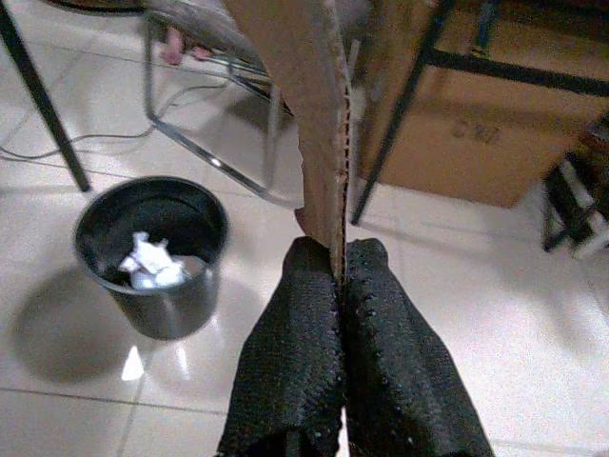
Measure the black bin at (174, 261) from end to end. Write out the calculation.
Real size: about 29.2 cm
Edge pixels: (113, 187), (213, 308)
Size in pixels = sqrt((213 - 113)^2 + (308 - 187)^2) = 157 px
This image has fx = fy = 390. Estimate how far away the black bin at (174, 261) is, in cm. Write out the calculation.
Depth = focal length * real size / size in pixels = 390 * 29.2 / 157 = 72.5 cm
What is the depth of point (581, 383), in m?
0.852
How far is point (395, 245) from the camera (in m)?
0.994
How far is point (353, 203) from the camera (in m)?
1.062
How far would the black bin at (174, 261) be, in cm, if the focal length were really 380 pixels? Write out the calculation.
Depth = focal length * real size / size in pixels = 380 * 29.2 / 157 = 70.7 cm
